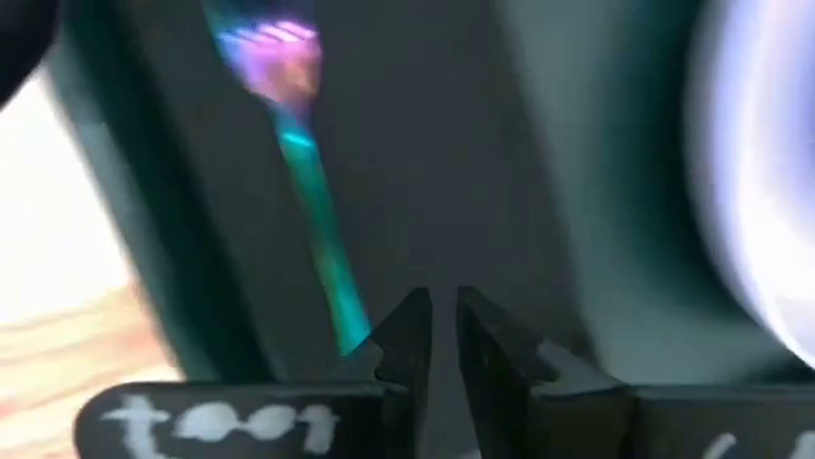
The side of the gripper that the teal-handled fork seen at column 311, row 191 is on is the left.
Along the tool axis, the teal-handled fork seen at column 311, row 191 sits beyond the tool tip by 0.052 m.
